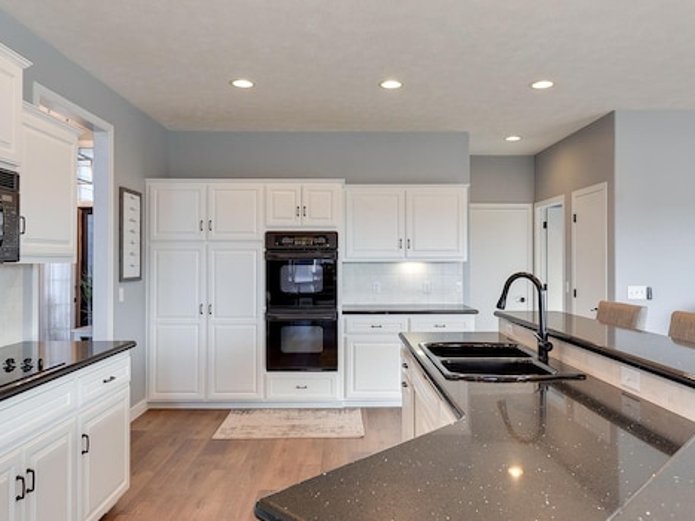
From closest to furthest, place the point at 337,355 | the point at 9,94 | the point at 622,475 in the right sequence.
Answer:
1. the point at 622,475
2. the point at 9,94
3. the point at 337,355

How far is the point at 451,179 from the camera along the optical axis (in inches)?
198

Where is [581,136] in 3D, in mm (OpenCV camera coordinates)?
(2345, -1247, 4986)

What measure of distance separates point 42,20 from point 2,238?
1417 mm

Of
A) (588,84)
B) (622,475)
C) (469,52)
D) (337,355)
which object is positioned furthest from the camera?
(337,355)

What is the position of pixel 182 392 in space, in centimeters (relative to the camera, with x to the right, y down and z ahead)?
(-147, 118, 450)

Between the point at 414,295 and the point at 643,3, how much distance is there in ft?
10.3

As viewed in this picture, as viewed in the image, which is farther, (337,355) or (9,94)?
(337,355)

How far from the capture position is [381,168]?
503 centimetres

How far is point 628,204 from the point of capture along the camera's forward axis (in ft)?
14.1

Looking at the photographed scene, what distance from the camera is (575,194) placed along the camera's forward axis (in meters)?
5.11

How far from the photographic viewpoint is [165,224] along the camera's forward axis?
4502 mm

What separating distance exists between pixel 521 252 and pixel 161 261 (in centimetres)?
425

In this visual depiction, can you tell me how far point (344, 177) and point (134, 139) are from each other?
1.94m

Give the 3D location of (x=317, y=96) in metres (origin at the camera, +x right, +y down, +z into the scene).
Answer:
(-0.23, -1.30, 3.95)

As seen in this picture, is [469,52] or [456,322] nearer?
[469,52]

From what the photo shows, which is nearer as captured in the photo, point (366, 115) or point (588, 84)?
point (588, 84)

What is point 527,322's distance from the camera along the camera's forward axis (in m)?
2.61

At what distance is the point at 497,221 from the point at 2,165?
17.5 feet

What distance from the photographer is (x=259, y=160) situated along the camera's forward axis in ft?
16.5

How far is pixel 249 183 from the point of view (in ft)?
14.8

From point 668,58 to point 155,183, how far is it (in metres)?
4.04

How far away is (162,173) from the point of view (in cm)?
495
